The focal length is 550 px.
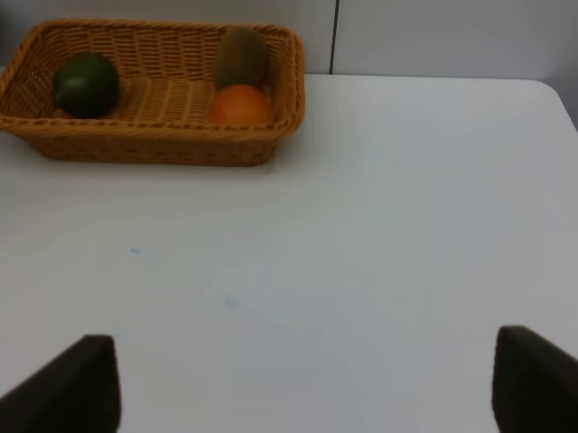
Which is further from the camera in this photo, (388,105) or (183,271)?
(388,105)

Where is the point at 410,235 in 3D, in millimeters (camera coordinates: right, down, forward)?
(111, 17, 512)

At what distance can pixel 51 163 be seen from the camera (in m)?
0.557

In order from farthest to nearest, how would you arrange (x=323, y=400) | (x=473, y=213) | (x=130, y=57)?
(x=130, y=57) → (x=473, y=213) → (x=323, y=400)

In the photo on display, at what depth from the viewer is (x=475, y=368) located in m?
0.419

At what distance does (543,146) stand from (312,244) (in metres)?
0.303

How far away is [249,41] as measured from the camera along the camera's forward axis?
60.5cm

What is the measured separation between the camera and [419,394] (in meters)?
0.402

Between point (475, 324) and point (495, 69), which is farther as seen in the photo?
point (495, 69)

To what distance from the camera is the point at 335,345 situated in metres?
0.428

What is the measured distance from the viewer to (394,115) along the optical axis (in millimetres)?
645

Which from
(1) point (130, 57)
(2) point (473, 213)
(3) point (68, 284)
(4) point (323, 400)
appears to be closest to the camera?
(4) point (323, 400)

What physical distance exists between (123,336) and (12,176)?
0.227 meters

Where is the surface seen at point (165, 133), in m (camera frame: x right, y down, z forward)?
(-0.115, -0.077, 0.507)

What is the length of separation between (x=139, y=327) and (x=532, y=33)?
56.3 centimetres

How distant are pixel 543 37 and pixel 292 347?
1.655 ft

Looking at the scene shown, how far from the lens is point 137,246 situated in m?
0.488

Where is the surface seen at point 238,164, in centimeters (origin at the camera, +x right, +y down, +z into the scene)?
(-5.3, -5.5, 56.4)

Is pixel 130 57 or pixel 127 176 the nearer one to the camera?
pixel 127 176

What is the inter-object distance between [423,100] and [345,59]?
0.365 ft

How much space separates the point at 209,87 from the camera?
65.9 centimetres

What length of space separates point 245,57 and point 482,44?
297 millimetres

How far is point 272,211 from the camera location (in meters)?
0.526
